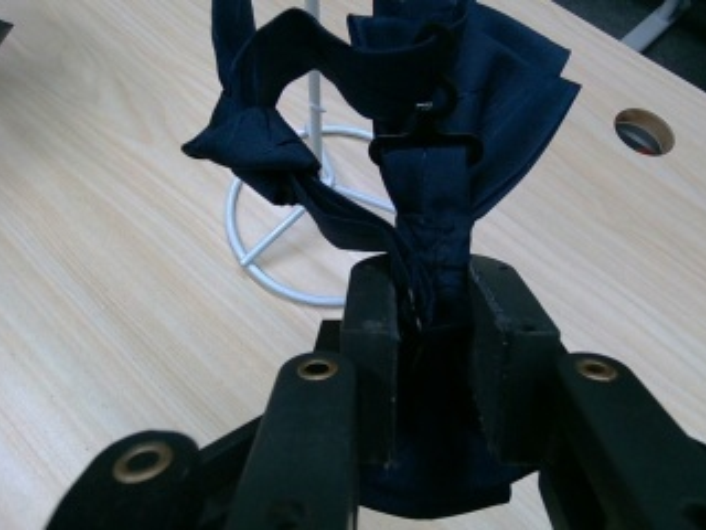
From the look of it, the surface at (76, 274) is 11.6 in from the camera.
Of the two, the surface at (552, 387) and the surface at (691, 325), the one nearest the camera is the surface at (552, 387).
The straight-line distance between the rack at (268, 246) and the surface at (645, 23) is 59.5 in.
The rack at (268, 246) appears at a camera distance of 11.6 in.
Measured from the camera, the surface at (497, 294) is 3.3 in away.
The distance from the surface at (488, 427) to the surface at (76, 274) is 11.2 in.
Between the surface at (488, 427) and the surface at (232, 310), the greater distance from the camera belongs to the surface at (232, 310).
The photo places the surface at (645, 23) at a depth of 51.5 in.
